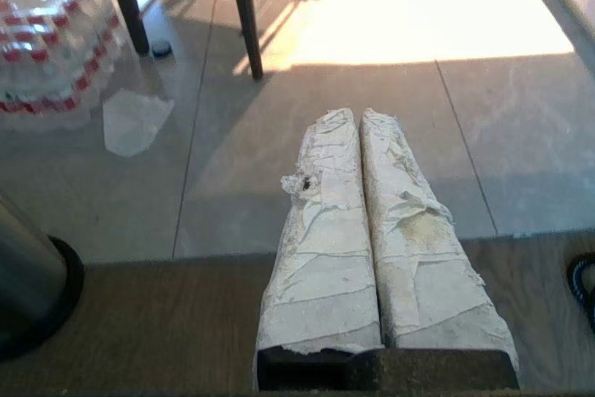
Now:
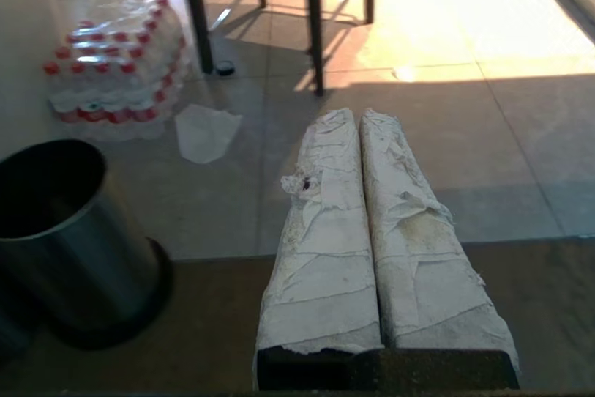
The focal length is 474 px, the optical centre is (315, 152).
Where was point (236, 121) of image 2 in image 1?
[166, 109]
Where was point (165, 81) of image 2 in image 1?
[90, 67]
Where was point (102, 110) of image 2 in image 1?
[18, 100]
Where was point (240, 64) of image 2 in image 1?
[178, 44]
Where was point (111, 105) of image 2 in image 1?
[27, 95]
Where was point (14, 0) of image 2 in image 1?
out of view
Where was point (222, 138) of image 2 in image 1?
[151, 128]
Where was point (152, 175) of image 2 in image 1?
[73, 169]
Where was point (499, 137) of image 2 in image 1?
[442, 125]
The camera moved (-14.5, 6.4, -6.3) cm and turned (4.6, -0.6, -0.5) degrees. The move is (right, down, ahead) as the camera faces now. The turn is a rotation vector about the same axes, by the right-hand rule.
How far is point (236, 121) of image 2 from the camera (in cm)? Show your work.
In image 1: (166, 109)
Lens distortion: small
Corrected for the turn = (166, 109) rotated by (-4.6, 0.6, 0.5) degrees = (172, 146)
Disparity in x = 172 - 236 = -64 px
Pixels from centre = 172 - 315 = -143 px
Depth = (focal length * move right - pixels from centre * move ahead) / disparity = (474 * (-14.5) - (-143) * (-6.3)) / (-64) = (-6873 - 900.9) / (-64) = -7773.9 / (-64) = 121.5 cm
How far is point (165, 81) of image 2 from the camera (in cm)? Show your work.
In image 1: (90, 67)
Lens distortion: small
Corrected for the turn = (90, 67) rotated by (-4.6, 0.6, 0.5) degrees = (99, 104)
Disparity in x = 99 - 165 = -66 px
Pixels from centre = 99 - 315 = -216 px
Depth = (focal length * move right - pixels from centre * move ahead) / disparity = (474 * (-14.5) - (-216) * (-6.3)) / (-66) = (-6873 - 1360.8) / (-66) = -8233.8 / (-66) = 124.8 cm
